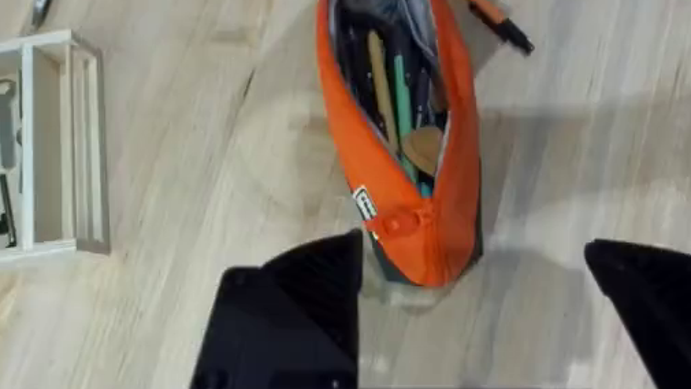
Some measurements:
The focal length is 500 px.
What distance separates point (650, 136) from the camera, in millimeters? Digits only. 380
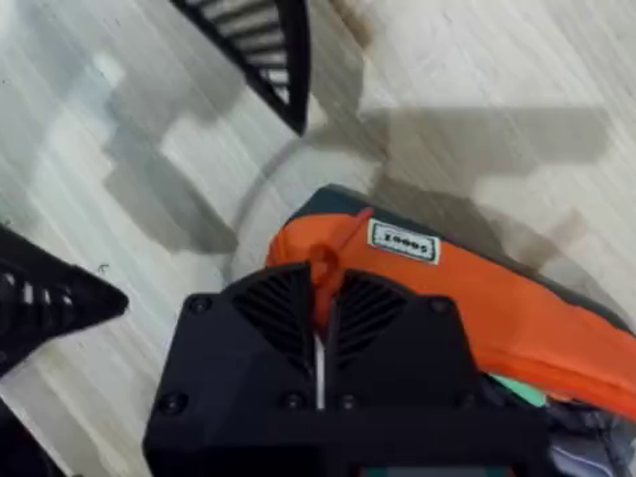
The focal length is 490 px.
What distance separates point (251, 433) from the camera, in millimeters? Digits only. 115
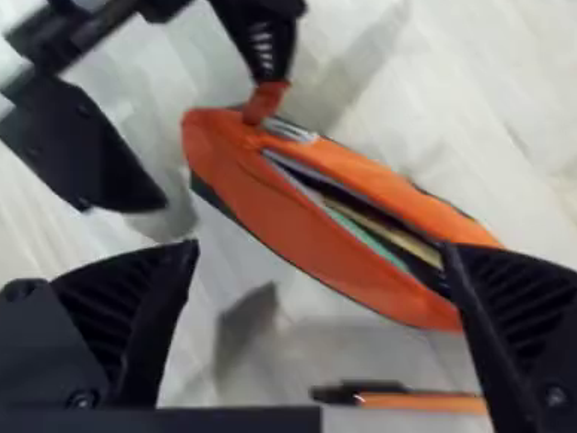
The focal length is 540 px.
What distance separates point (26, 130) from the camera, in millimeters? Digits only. 263
